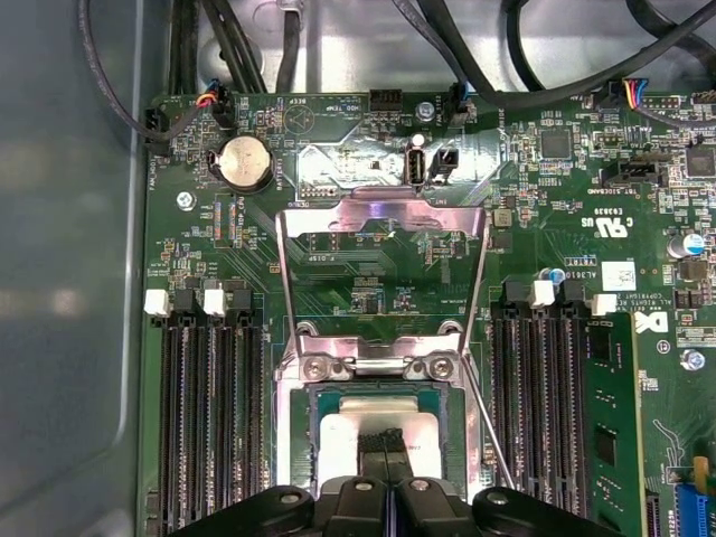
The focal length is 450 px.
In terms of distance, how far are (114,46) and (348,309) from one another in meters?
0.127

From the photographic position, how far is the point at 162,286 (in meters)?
0.172

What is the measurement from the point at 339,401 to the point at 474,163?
0.105 meters

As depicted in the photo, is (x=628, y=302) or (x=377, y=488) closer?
(x=377, y=488)

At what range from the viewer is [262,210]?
0.571ft

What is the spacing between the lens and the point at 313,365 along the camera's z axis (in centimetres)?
16.3

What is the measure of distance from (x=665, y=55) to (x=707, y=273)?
9.7cm

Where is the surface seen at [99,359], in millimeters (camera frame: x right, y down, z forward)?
(-86, 29, 147)

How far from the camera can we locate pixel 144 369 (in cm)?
16.8

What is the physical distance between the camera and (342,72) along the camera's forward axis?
0.194 m

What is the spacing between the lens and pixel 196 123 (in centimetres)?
17.8

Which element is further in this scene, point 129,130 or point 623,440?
point 129,130

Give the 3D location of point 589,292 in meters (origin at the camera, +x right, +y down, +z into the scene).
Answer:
(0.090, 0.008, 0.171)

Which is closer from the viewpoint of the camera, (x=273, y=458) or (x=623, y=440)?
(x=623, y=440)

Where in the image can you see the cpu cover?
[380,216]

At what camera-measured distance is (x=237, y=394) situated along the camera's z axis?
165 mm

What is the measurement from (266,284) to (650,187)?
0.156 m

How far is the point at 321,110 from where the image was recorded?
0.178 meters
